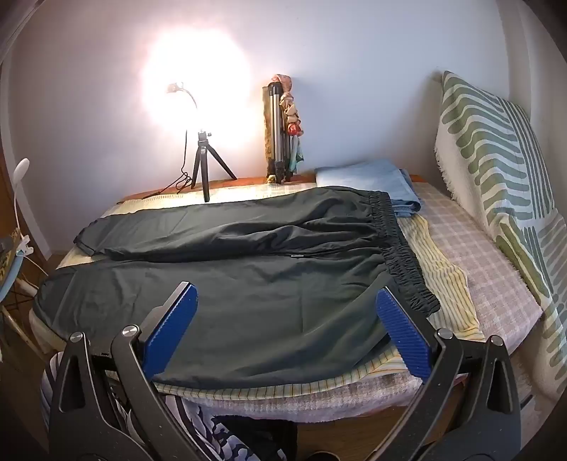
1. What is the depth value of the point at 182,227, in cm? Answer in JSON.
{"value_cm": 43.8}
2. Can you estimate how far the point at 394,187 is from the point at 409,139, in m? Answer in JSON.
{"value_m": 0.328}
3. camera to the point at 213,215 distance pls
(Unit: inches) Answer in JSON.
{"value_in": 18.6}
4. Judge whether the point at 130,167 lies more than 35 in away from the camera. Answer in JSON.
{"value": false}
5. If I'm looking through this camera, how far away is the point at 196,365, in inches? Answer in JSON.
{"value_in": 8.5}
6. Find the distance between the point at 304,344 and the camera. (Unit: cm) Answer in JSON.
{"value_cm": 22.7}
